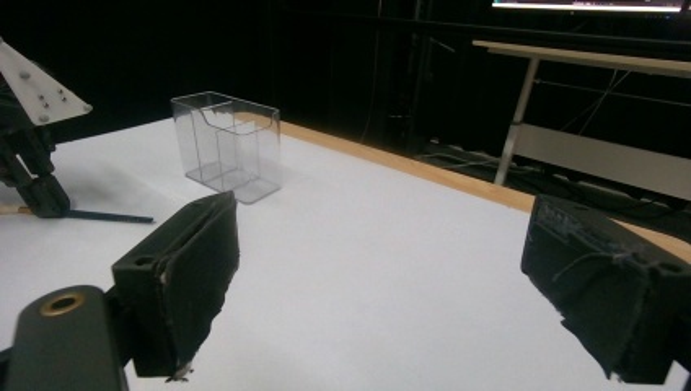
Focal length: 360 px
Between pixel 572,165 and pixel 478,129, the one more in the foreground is pixel 572,165.
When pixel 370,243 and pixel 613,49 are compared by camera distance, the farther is pixel 613,49.
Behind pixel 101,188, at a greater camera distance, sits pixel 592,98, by 1.165 m.
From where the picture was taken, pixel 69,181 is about 0.434 m away.
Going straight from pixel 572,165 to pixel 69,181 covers 1.697 m.
